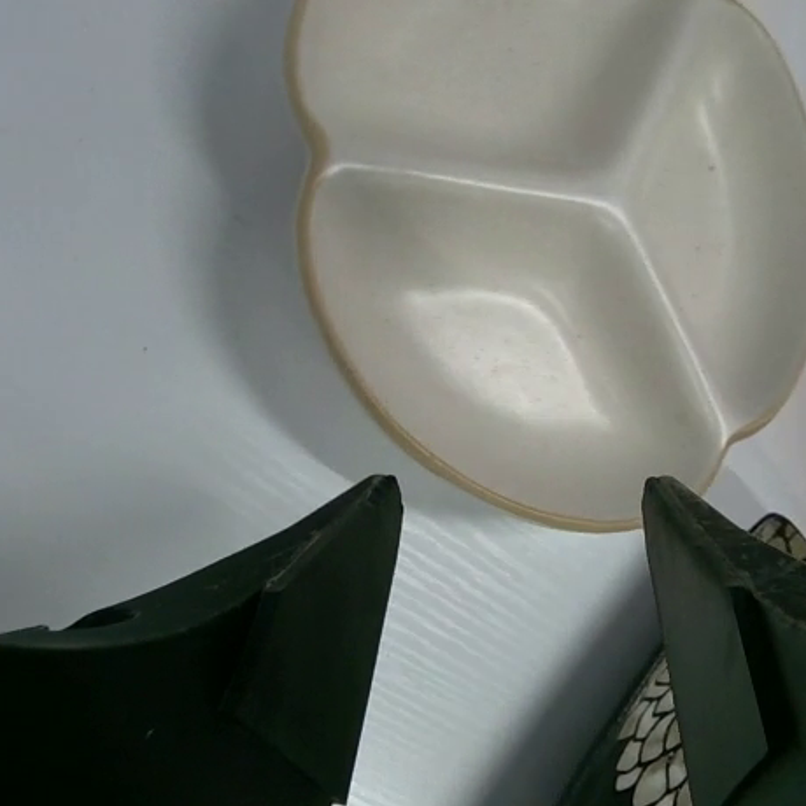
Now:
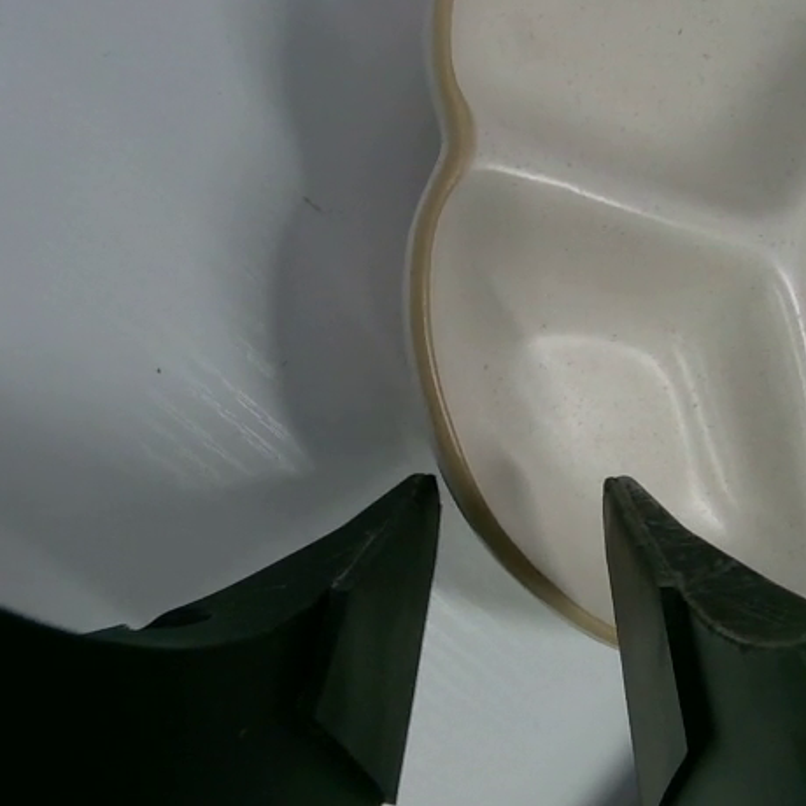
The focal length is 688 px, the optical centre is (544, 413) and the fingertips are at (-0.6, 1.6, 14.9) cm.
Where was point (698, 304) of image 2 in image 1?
[554, 252]
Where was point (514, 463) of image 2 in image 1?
[425, 395]
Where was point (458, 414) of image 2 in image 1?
[364, 363]
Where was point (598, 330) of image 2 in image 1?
[476, 284]
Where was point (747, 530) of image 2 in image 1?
[642, 432]
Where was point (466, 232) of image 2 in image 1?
[339, 219]
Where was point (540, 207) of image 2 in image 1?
[398, 193]
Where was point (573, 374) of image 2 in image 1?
[463, 320]
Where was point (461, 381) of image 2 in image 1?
[362, 335]
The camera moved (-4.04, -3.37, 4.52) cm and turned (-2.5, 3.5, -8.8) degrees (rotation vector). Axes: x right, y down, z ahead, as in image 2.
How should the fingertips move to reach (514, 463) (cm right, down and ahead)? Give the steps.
Same point in image 1: (425, 395)
Lens distortion: small
Corrected for the turn = (425, 395) rotated by (2.5, -3.5, 8.8) degrees = (388, 343)
Disparity in x = 388 − 514 = -126 px
Pixels from centre = 388 − 544 = -156 px
Depth = (focal length × move right − pixels from centre × move ahead) / disparity = (688 × (-4.04) − (-156) × 4.52) / (-126) = (-2779.52 − (-705.12)) / (-126) = -2074.4 / (-126) = 16.5 cm
Right of the camera = (x − centre x) × depth / focal length = (514 − 544) × 16.5 / 688 = -0.7 cm
Down from the camera = (y − centre y) × depth / focal length = (463 − 413) × 16.5 / 688 = 1.2 cm
From the fingertips = (right, down, depth) − fingertips = (-0.7, 1.2, 16.5) − (-0.6, 1.6, 14.9) = (-0.1, -0.4, 1.6) cm
Between the fingers? maybe
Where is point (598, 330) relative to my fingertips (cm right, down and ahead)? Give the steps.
Same point in image 1: (476, 284)
Lens distortion: small
Corrected for the turn = (476, 284) rotated by (2.5, -3.5, 8.8) degrees = (456, 239)
Disparity in x = 456 − 598 = -142 px
Pixels from centre = 456 − 544 = -88 px
Depth = (focal length × move right − pixels from centre × move ahead) / disparity = (688 × (-4.04) − (-88) × 4.52) / (-142) = (-2779.52 − (-397.76)) / (-142) = -2381.76 / (-142) = 16.8 cm
Right of the camera = (x − centre x) × depth / focal length = (598 − 544) × 16.8 / 688 = 1.3 cm
Down from the camera = (y − centre y) × depth / focal length = (330 − 413) × 16.8 / 688 = -2.0 cm
From the fingertips = (right, down, depth) − fingertips = (1.3, -2.0, 16.8) − (-0.6, 1.6, 14.9) = (1.9, -3.6, 1.9) cm
Between the fingers? no
